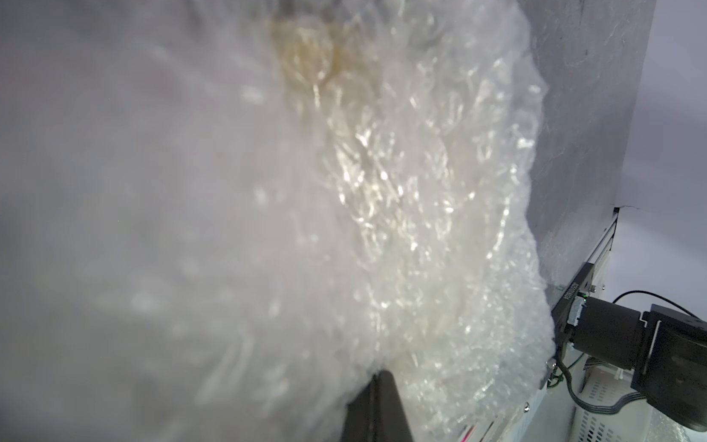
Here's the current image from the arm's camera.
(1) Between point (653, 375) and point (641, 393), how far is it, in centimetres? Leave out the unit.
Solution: 2.4
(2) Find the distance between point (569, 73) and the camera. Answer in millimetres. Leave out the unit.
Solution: 198
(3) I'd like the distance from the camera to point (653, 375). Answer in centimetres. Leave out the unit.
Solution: 26.6
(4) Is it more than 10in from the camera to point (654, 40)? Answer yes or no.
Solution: Yes.
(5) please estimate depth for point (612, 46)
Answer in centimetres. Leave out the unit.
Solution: 26.6
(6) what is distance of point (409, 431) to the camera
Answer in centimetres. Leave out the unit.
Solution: 6.8
